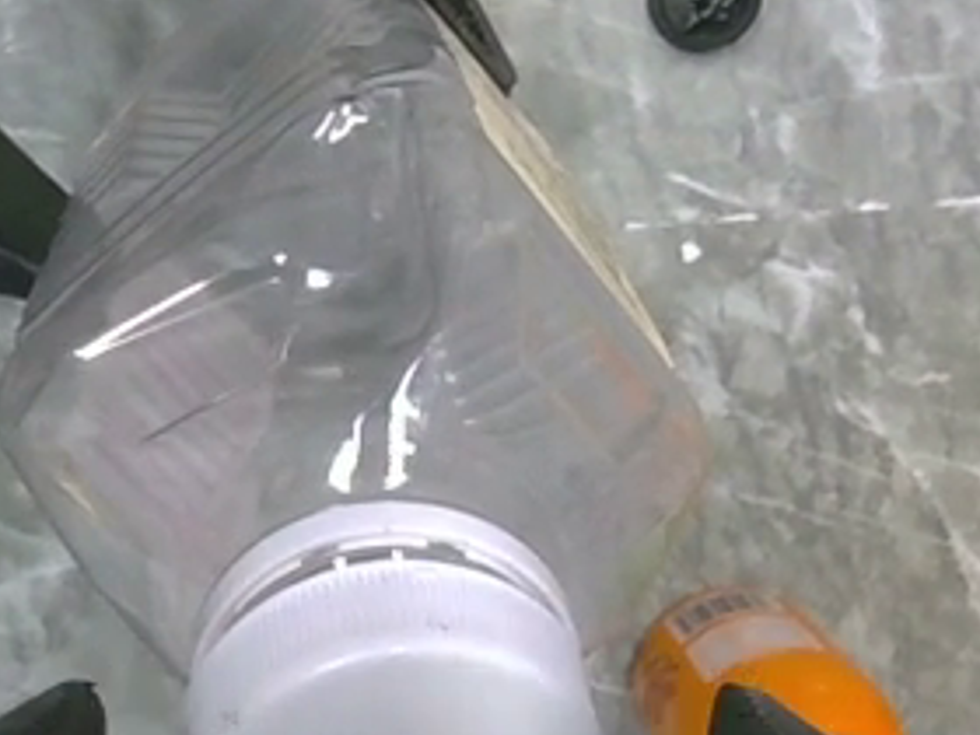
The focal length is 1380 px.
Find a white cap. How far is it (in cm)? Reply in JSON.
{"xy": [393, 729], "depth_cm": 12.5}
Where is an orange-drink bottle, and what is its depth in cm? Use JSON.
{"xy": [733, 635], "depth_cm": 40.3}
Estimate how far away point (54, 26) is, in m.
0.370
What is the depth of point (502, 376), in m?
0.161
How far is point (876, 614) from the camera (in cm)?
45.1
